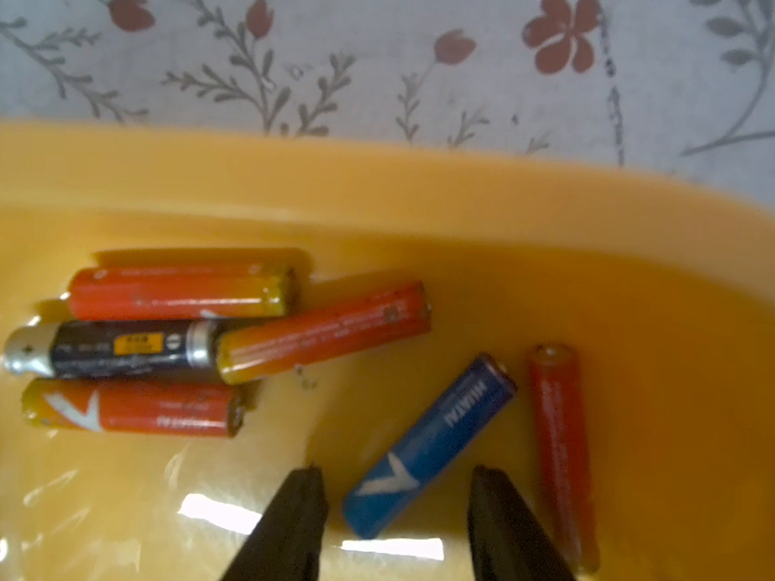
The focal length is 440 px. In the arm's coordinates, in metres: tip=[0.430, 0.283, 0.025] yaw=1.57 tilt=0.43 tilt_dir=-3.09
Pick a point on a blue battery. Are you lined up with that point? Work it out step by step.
Blue battery: pixel (429, 447)
Spot straight below the gripper: (397, 497)
Gap right in the picture ≈ 0.006 m
Gap up in the picture ≈ 0.011 m
Picture right, in the arm's axes = (cos(yaw), sin(yaw)) = (cos(1.57), sin(1.57)) = (0.001, 1.000)
Picture up, in the arm's axes = (-sin(yaw), cos(yaw)) = (-1.000, 0.001)
Move = gap right × picture right + gap up × picture up = 0.006 × (0.001, 1.000) + 0.011 × (-1.000, 0.001) = (-0.011, 0.006) m
New position = tip + move = (0.430, 0.283) + (-0.011, 0.006) = (0.419, 0.289) m
Distance to move = √((-0.011)² + 0.006²) = 0.013 m
Lined up (within 0.02 m)? 0.013 < 0.02, so yes
